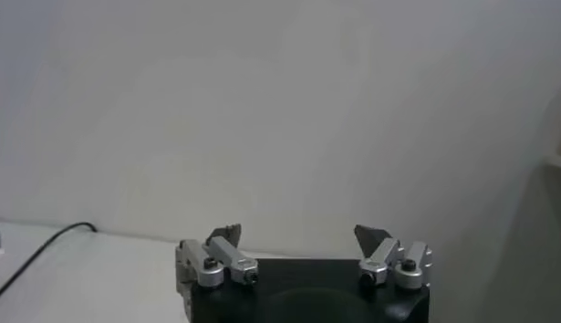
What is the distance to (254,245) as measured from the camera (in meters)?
0.618

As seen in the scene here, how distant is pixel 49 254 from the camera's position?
51.7cm

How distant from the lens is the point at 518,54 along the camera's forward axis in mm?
481

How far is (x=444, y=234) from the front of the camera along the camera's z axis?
577mm

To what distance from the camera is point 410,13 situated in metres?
0.475

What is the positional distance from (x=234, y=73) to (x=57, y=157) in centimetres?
39.5

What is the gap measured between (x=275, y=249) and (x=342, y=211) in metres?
0.158

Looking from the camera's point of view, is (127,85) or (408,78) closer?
(408,78)

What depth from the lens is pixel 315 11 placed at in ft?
1.593

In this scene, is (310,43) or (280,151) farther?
(280,151)

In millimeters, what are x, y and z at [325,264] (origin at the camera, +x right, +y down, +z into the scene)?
(24, 56, 163)

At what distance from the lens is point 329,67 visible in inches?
20.01

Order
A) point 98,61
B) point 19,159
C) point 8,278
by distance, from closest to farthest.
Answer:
1. point 8,278
2. point 98,61
3. point 19,159

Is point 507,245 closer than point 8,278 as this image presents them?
No

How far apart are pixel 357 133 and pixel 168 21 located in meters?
0.376

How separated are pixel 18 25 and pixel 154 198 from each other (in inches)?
15.26

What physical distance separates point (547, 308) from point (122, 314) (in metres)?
0.784

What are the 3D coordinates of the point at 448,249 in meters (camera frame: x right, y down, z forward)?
(0.330, 0.173, 0.585)

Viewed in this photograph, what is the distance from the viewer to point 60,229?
0.596 m

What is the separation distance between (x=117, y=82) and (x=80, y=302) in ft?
1.203

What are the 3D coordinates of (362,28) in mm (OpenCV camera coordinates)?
(133, -215, 487)

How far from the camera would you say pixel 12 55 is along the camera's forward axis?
558 millimetres

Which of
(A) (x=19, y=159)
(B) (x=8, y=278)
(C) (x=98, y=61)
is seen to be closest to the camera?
(B) (x=8, y=278)
